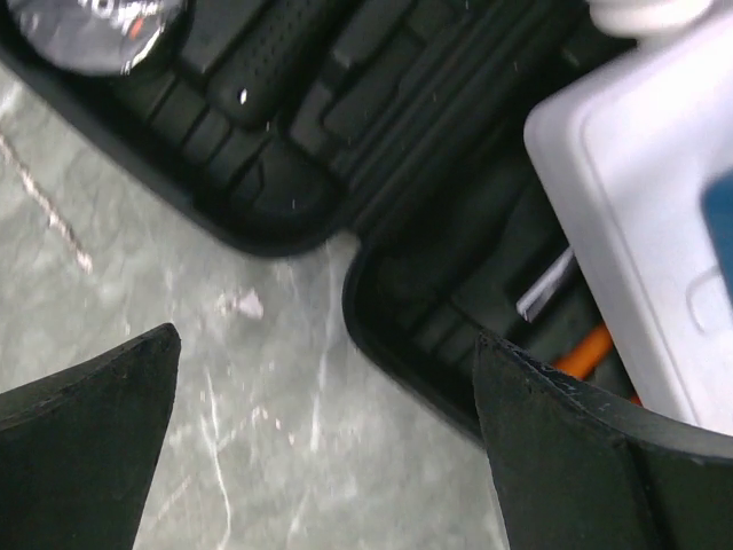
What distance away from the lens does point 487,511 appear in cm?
22.3

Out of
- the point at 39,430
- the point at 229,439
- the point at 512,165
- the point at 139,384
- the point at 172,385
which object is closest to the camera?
the point at 39,430

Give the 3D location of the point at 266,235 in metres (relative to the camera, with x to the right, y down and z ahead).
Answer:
(-0.035, -0.014, 0.169)

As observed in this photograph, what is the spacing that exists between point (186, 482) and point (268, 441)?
0.043 meters

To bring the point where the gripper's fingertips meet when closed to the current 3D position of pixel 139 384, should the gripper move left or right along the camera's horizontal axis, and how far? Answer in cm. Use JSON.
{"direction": "left", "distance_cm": 4.2}

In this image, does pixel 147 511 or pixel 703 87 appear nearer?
pixel 703 87

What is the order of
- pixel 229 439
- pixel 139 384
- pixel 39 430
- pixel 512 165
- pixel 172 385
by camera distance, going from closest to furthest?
pixel 39 430 → pixel 139 384 → pixel 172 385 → pixel 512 165 → pixel 229 439

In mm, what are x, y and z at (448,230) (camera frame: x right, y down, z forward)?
(29, -16, 179)

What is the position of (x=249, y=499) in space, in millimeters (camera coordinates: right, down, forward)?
(-53, 101, 219)

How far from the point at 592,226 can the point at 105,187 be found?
0.171 meters

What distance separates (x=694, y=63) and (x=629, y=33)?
0.019 meters

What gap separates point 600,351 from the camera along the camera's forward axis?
17.9 centimetres

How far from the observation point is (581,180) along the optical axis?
125mm

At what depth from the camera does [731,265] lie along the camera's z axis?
4.98 inches

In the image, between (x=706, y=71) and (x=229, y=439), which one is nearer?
(x=706, y=71)

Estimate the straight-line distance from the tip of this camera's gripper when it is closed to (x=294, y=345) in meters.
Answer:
0.058

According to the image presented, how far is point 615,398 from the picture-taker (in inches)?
3.77

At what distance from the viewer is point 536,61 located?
15.6cm

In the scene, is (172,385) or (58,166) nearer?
(172,385)

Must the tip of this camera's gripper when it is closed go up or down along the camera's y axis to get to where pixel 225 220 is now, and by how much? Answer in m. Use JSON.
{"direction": "up", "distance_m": 0.037}

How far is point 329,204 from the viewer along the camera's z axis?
0.172 meters

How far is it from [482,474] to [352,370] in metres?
0.076

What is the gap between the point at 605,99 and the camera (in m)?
0.119

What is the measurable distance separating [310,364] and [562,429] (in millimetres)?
132

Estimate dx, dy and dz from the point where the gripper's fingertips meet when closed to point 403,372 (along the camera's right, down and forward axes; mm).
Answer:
(25, 16, 26)

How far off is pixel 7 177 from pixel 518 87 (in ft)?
0.626

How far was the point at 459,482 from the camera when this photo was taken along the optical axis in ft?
0.720
